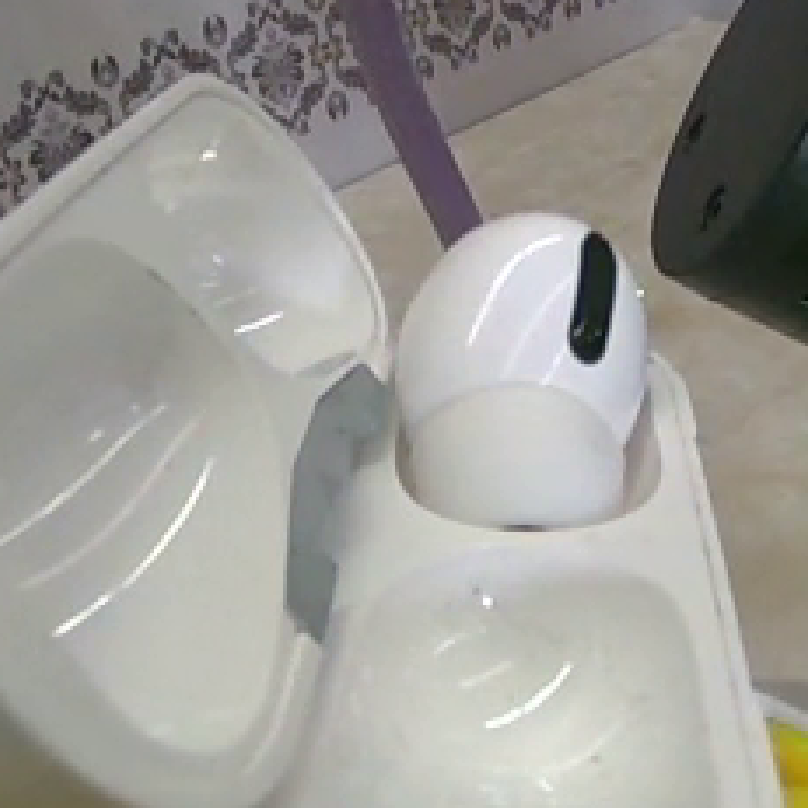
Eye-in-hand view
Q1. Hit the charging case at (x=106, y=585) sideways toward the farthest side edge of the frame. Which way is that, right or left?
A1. Right

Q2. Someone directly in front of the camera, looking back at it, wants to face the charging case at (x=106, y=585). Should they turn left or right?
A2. Right

